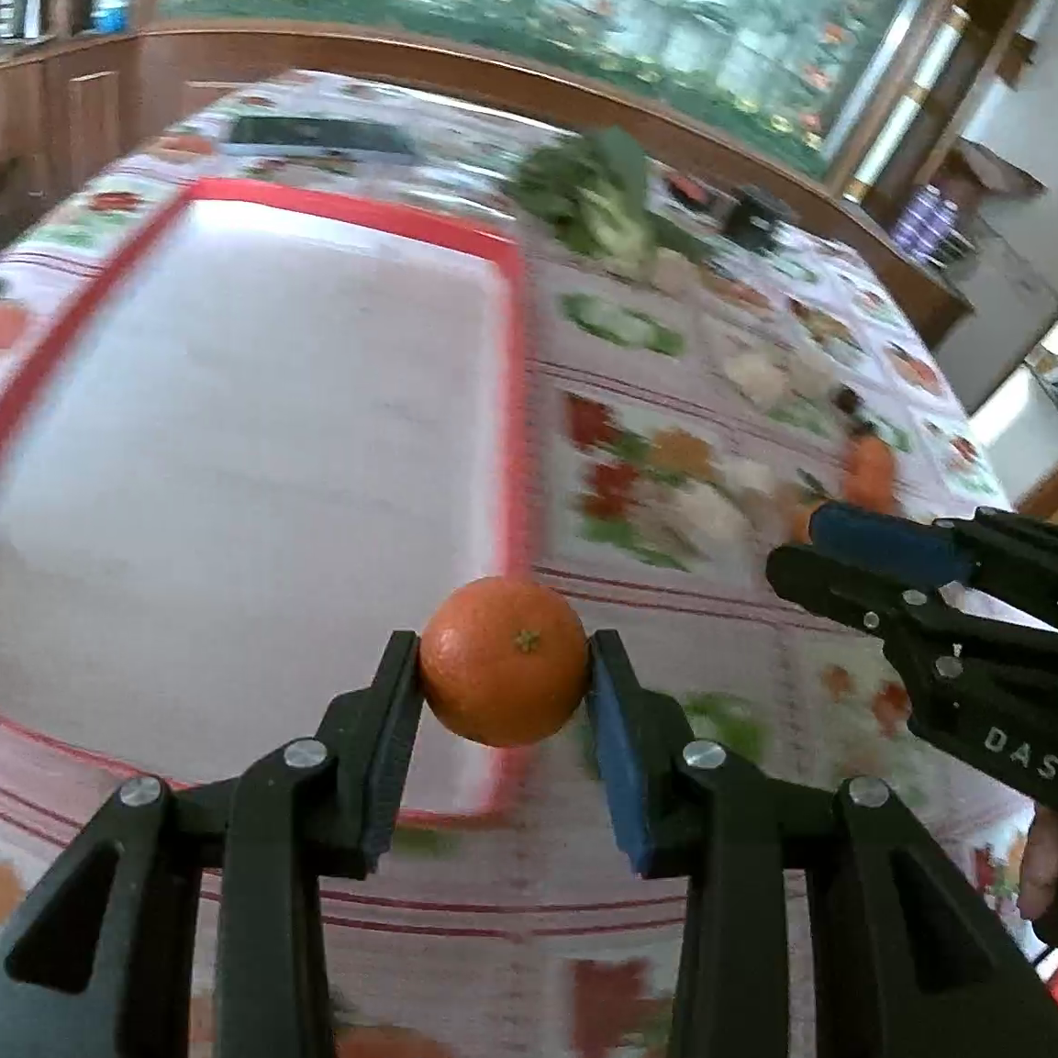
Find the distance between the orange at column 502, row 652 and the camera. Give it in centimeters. 10.3 centimeters
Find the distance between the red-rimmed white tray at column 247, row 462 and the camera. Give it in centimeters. 19.8 centimeters
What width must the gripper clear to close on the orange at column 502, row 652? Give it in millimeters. 34 millimeters
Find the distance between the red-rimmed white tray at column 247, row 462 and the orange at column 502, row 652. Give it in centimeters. 14.2 centimeters
